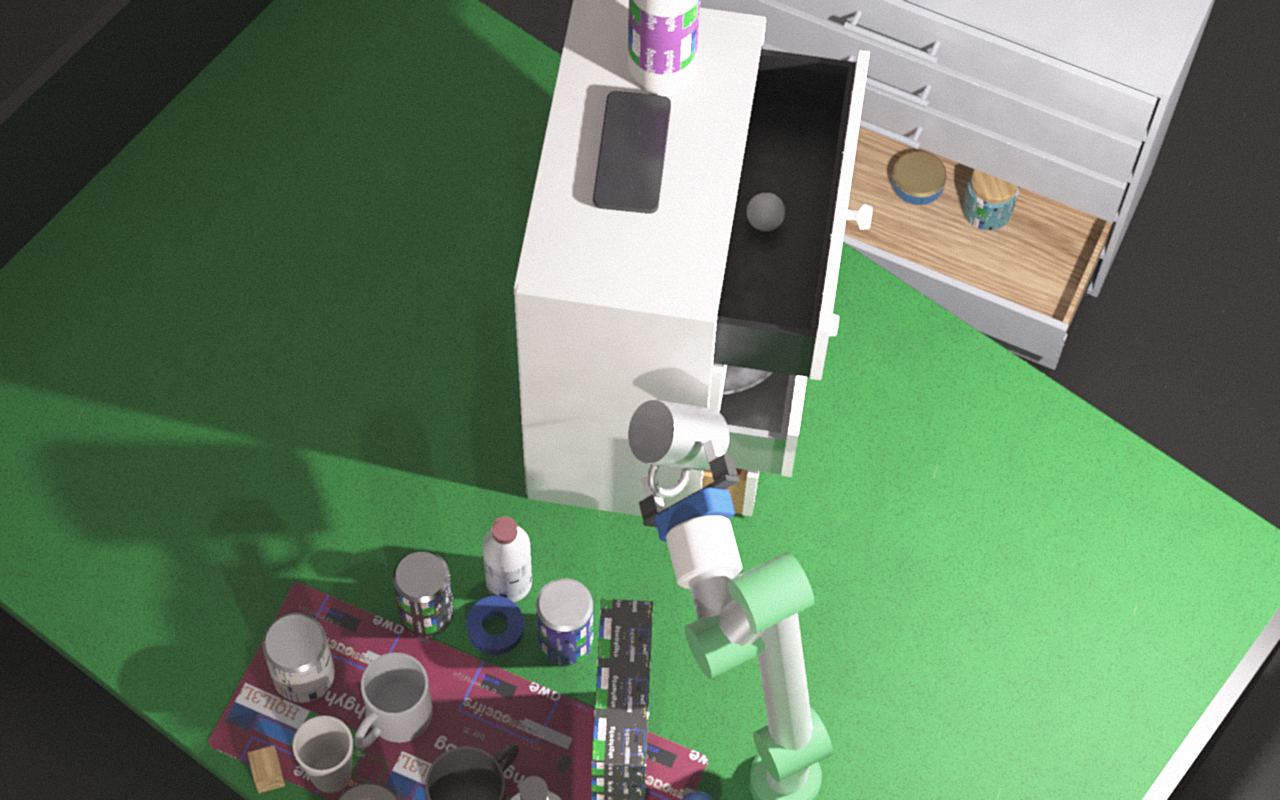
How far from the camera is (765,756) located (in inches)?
115.45

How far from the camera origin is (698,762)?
3076mm

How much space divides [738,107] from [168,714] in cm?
99.3

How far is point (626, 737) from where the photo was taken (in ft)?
9.122

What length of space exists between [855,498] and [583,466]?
14.09 inches

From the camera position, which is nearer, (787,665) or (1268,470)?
(787,665)

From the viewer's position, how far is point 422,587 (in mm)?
3038

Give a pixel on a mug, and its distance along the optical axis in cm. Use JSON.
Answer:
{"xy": [394, 700], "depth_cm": 310.0}

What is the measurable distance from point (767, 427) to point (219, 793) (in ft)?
3.884

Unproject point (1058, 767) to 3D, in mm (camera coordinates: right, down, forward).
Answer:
(495, 435, 3083)

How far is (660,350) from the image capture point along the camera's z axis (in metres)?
2.814

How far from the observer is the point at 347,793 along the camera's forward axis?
291.9 cm

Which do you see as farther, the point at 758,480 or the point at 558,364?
the point at 758,480

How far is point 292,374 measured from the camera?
129.80 inches

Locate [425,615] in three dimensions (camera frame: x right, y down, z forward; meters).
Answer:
(-0.253, 0.254, 3.072)

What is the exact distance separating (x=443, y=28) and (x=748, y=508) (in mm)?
826

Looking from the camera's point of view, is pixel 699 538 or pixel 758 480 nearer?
pixel 699 538

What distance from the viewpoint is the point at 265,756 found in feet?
9.918

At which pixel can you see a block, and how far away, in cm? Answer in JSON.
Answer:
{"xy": [266, 769], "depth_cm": 301.6}
